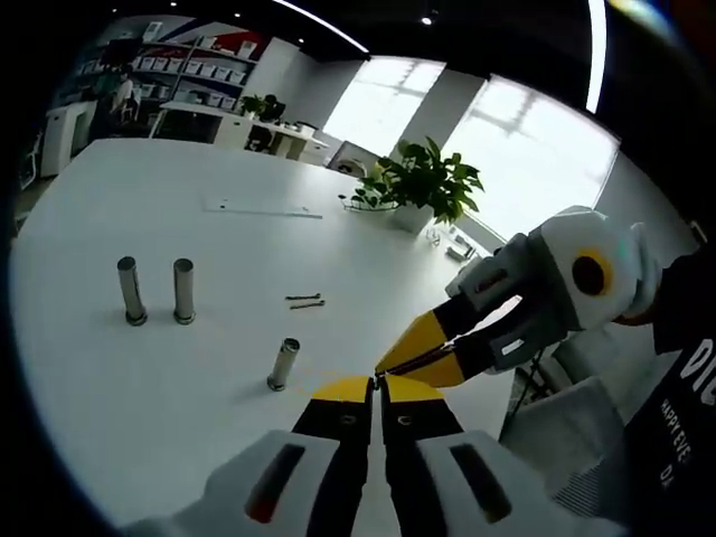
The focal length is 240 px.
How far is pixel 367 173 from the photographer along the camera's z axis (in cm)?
210.2

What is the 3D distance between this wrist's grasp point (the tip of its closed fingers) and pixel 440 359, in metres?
0.04

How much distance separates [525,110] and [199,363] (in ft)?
10.27

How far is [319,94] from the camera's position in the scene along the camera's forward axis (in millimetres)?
3801

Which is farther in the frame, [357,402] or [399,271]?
[399,271]

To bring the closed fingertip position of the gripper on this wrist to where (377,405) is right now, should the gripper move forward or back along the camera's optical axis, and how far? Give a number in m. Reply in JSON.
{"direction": "forward", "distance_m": 0.107}

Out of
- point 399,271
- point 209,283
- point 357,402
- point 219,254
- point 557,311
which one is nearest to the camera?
point 357,402

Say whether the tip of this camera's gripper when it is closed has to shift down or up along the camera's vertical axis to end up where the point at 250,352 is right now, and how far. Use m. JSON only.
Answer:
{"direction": "down", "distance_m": 0.020}

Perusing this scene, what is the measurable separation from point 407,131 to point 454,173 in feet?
7.77

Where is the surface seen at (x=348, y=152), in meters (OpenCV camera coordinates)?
(-0.216, -1.104, 1.973)

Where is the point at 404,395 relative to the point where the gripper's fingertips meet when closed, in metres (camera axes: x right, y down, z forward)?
(0.010, -0.009, -0.030)

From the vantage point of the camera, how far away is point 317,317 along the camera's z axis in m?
0.29

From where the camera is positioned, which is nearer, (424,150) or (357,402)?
(357,402)

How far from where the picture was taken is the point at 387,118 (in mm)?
2970

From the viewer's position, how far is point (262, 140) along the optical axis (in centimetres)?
318.2

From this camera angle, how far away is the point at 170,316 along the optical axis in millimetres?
170

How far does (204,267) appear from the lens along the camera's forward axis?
24.5cm

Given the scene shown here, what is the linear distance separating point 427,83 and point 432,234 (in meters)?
3.02

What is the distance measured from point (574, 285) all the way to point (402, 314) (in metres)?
0.31

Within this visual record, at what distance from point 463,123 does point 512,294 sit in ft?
9.68

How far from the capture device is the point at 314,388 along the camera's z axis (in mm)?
206

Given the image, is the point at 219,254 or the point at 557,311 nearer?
the point at 557,311

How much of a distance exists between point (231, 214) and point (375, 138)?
3.36 m

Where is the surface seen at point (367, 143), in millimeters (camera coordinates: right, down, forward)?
(-68, -1957, 3215)

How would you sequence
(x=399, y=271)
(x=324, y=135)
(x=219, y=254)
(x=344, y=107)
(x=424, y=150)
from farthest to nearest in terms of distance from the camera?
(x=324, y=135) → (x=344, y=107) → (x=424, y=150) → (x=399, y=271) → (x=219, y=254)

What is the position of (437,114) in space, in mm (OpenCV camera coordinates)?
(815, -1953, 2370)

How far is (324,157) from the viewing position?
3081 mm
